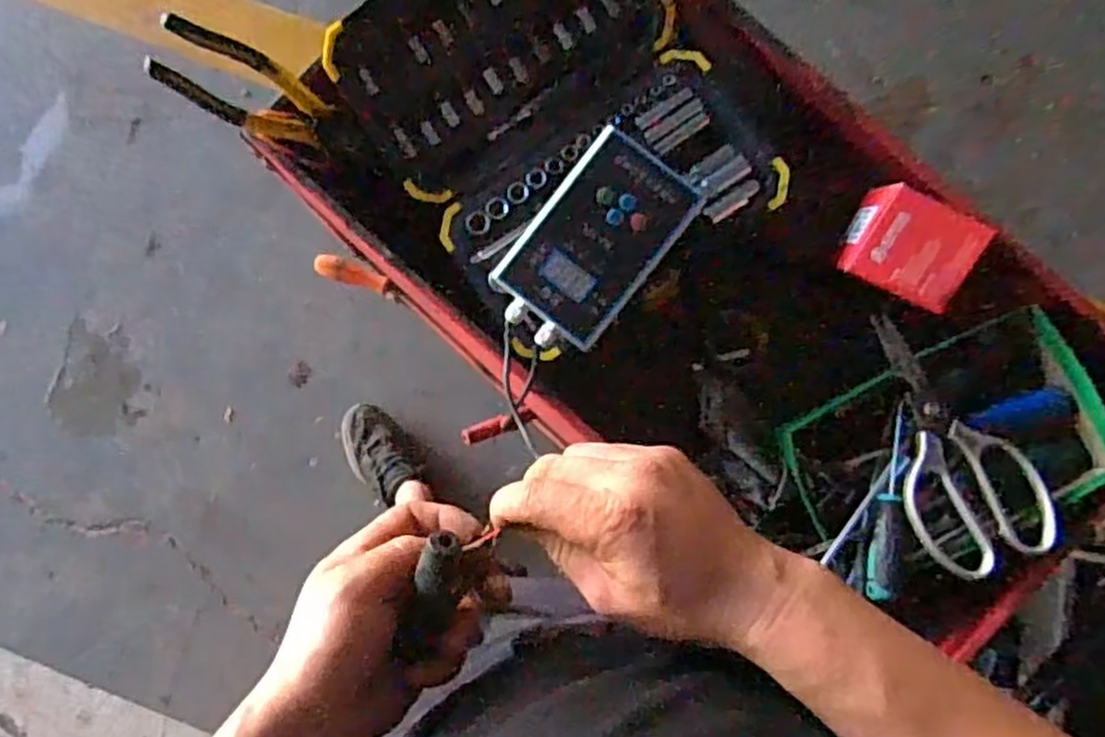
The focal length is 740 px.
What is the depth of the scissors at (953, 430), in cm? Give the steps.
Edges: (871, 323), (1055, 511)
Physical size across the view ≈ 20.0 cm
Size in the image = √((1055 - 871)² + (511 - 323)²) = 263 px
Depth = focal length · physical size / size in the image = 740 · 20.0 / 263 = 56.3 cm
